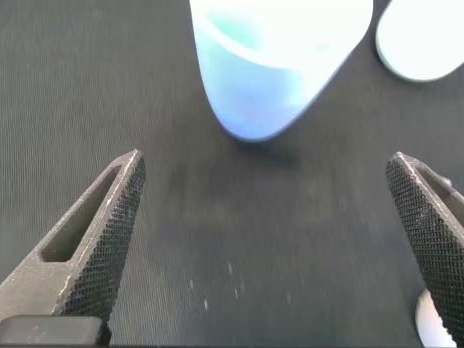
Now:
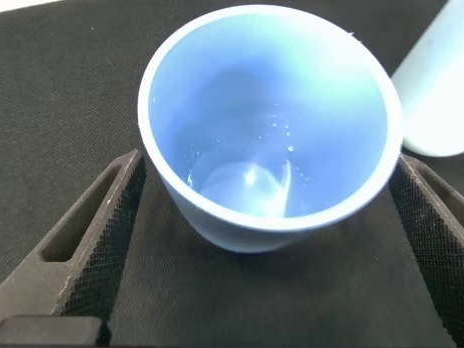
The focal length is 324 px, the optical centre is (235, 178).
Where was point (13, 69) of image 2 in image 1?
out of view
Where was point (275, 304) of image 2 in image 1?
[271, 182]
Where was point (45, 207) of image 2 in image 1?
[91, 99]
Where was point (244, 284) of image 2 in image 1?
[248, 166]
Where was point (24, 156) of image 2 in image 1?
[73, 59]
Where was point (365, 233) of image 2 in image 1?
[348, 135]
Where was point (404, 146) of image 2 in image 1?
[388, 70]
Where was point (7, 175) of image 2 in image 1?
[60, 73]
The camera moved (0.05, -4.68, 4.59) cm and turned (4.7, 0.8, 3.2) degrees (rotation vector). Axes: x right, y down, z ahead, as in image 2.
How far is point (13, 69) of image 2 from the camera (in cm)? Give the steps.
In image 1: out of view, so can't triangulate
Estimated depth ≈ 21.1 cm
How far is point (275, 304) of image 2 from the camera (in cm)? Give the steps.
In image 1: (271, 182)
Lens distortion: small
With the camera's turn undone = (271, 182) rotated by (-4.7, -0.8, -3.2) degrees = (267, 207)
Disparity in y = 207 − 304 = -97 px
Pixels from centre = 207 − 178 = 29 px
Depth = (focal length × move down − pixels from centre × move ahead) / disparity = (324 × (-4.68) − 29 × 4.59) / (-97) = (-1516.32 − 133.11) / (-97) = -1649.43 / (-97) = 17.0 cm
